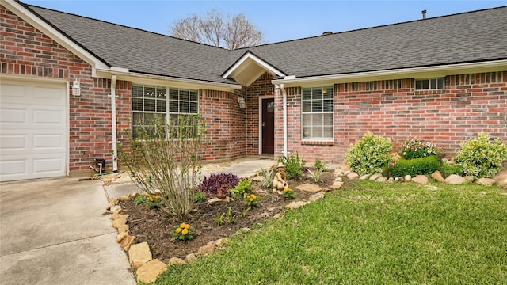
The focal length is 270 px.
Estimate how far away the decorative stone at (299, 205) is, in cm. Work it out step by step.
Edge pixels: (285, 206), (309, 202)
Actual span ≈ 38.0 cm
Apparent span = √((309 − 285)² + (206 − 202)²) = 24 px
Depth = focal length × actual span ÷ apparent span = 270 × 38.0 ÷ 24 = 427.5 cm
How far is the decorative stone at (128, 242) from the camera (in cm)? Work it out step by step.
Edge pixels: (122, 248), (135, 236)
Actual span ≈ 19.5 cm
Apparent span = √((135 − 122)² + (248 − 236)²) = 18 px
Depth = focal length × actual span ÷ apparent span = 270 × 19.5 ÷ 18 = 292.5 cm
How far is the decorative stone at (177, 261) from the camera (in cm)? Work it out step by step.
Edge pixels: (168, 262), (186, 262)
Actual span ≈ 17.3 cm
Apparent span = 186 − 168 = 18 px
Depth = focal length × actual span ÷ apparent span = 270 × 17.3 ÷ 18 = 259.5 cm
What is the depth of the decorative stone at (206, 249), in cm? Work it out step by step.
Edge pixels: (197, 254), (215, 244)
Actual span ≈ 21.2 cm
Apparent span = √((215 − 197)² + (254 − 244)²) = 21 px
Depth = focal length × actual span ÷ apparent span = 270 × 21.2 ÷ 21 = 272.6 cm
